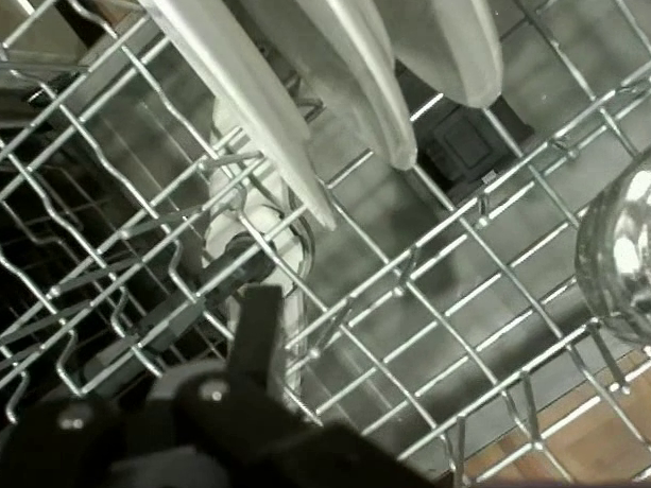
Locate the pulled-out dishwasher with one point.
[414, 257]
